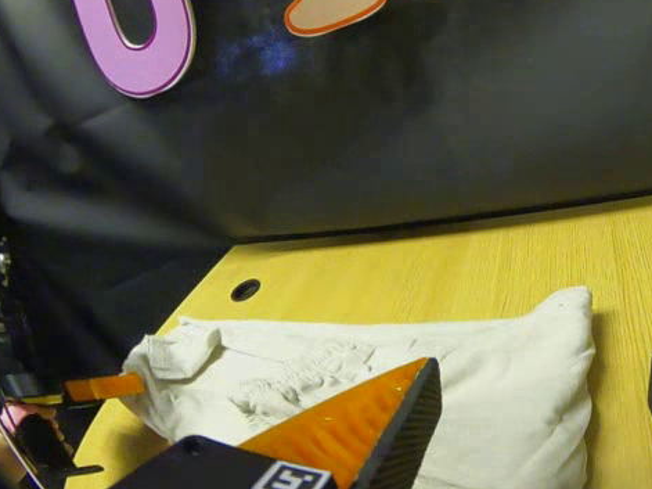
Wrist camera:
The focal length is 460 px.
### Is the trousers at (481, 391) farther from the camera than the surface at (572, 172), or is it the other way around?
surface at (572, 172)

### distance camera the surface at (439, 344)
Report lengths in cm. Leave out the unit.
43.2

